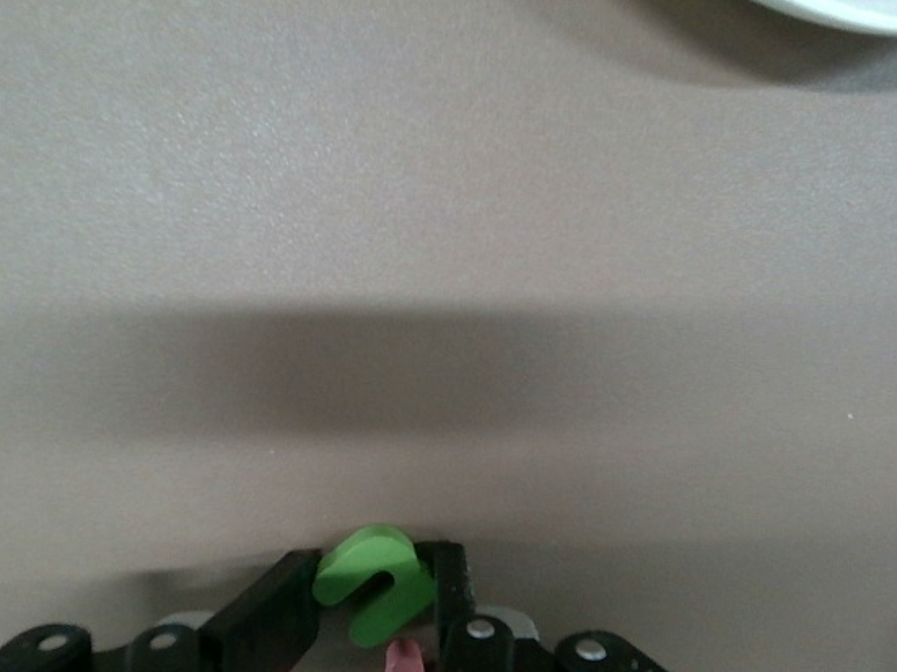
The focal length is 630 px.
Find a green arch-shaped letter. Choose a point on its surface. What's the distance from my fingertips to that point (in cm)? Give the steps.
Where the fingertips would meet: at (367, 579), depth ≈ 16.4 cm
Green arch-shaped letter: at (399, 589), depth ≈ 14.5 cm
Ahead = object depth − fingertip depth = 14.5 − 16.4 = -1.9 cm
Right of the fingertips ≈ 0.9 cm
Down from the fingertips ≈ -0.5 cm
Total distance = √(ahead² + right² + down²) = √((-1.9)² + 0.9² + (-0.5)²) = 2.2 cm
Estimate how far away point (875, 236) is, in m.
0.163
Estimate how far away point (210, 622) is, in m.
0.120
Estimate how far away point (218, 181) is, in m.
0.137
